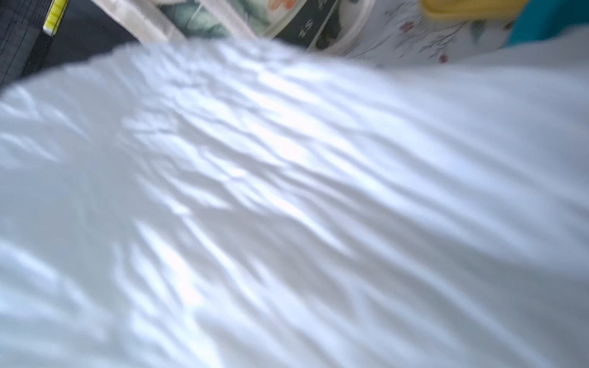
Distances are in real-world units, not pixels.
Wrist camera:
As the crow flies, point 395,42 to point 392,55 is 1.5 cm.
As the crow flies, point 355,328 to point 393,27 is 33.6 cm.
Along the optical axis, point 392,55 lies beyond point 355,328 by 22.7 cm.
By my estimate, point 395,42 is 31.8 cm from the camera.
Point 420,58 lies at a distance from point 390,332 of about 28.7 cm.
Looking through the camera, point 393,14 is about 33.1 cm away.
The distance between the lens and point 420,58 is 29.6 cm.
